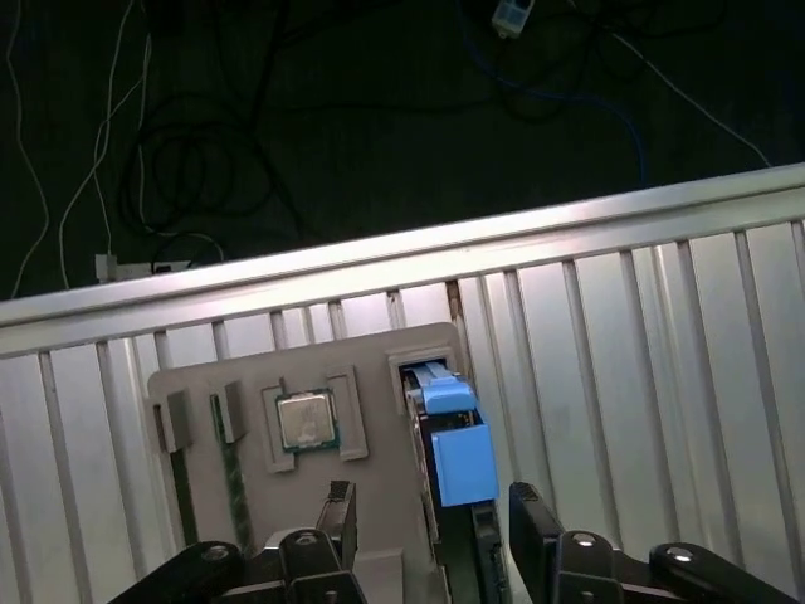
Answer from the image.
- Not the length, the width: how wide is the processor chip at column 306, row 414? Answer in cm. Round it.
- roughly 3 centimetres
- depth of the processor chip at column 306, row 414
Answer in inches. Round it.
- roughly 12 inches
